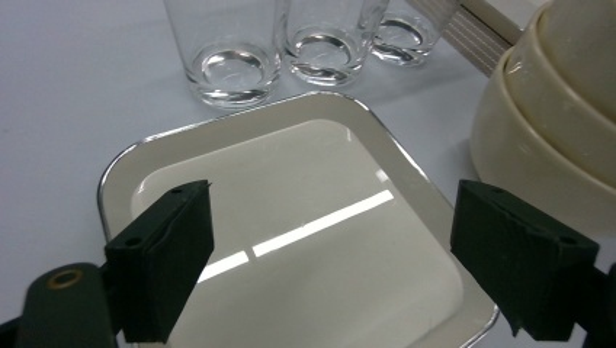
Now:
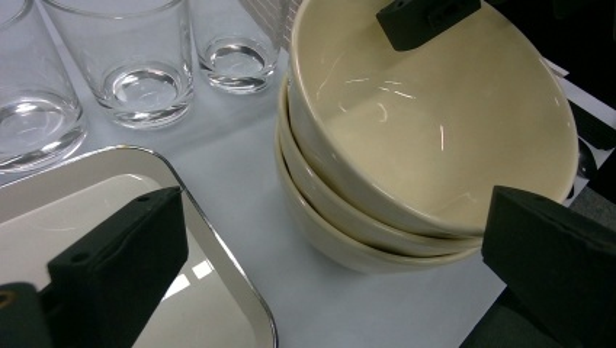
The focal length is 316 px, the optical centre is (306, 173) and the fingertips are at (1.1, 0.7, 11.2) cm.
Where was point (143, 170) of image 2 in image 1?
[337, 116]
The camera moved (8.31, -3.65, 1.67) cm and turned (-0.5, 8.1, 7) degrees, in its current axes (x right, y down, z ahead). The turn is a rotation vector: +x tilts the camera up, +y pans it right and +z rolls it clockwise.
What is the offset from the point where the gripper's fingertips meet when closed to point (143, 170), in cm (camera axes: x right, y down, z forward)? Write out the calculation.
Same point in image 1: (337, 116)
Lens distortion: small
With the camera's turn undone = (337, 116) rotated by (0.5, -8.1, -7) degrees = (285, 113)
Disparity in x = 285 - 143 = 142 px
Pixels from centre = 285 - 306 = -21 px
Depth = (focal length * move right - pixels from centre * move ahead) / disparity = (316 * 8.31 - (-21) * 1.67) / 142 = (2625.96 - (-35.07)) / 142 = 2661.03 / 142 = 18.7 cm
Right of the camera = (x - centre x) * depth / focal length = (143 - 306) * 18.7 / 316 = -9.6 cm
Down from the camera = (y - centre y) * depth / focal length = (170 - 173) * 18.7 / 316 = -0.2 cm
From the fingertips = (right, down, depth) - fingertips = (-9.6, -0.2, 18.7) - (1.1, 0.7, 11.2) = (-10.7, -0.9, 7.5) cm
If I closed now, would that point be between the fingertips? no
